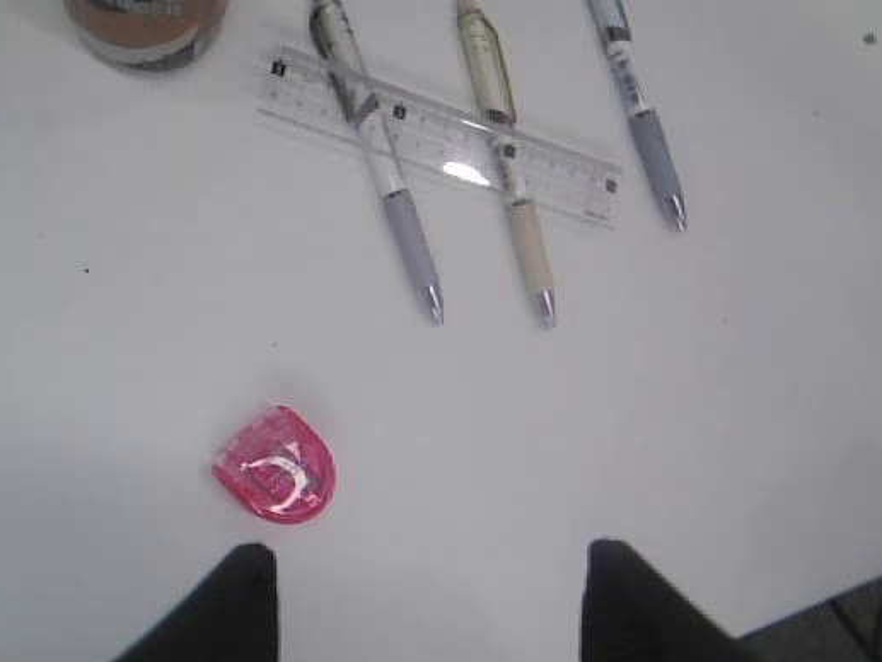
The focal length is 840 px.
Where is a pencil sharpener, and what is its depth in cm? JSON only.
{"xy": [277, 468], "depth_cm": 30.6}
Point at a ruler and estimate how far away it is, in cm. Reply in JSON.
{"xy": [447, 140], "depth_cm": 35.2}
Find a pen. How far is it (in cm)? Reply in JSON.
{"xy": [331, 29], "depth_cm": 33.6}
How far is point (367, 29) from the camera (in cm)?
34.9
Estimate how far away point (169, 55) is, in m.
0.306
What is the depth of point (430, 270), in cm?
34.0
